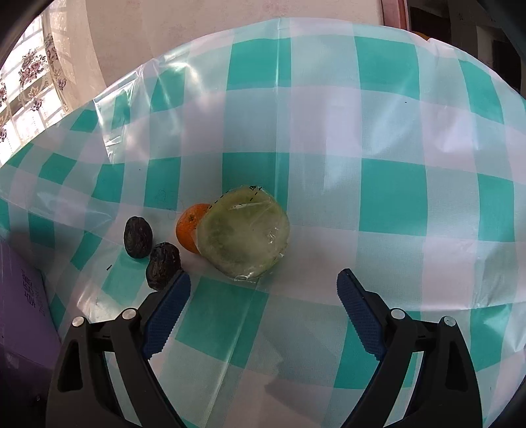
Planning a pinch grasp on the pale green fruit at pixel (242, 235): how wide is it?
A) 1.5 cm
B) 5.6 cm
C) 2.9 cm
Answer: B)
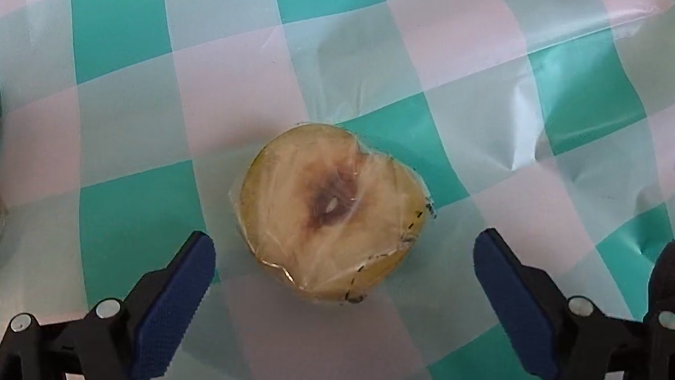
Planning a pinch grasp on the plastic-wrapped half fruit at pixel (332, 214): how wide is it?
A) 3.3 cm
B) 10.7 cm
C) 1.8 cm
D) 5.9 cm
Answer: D)
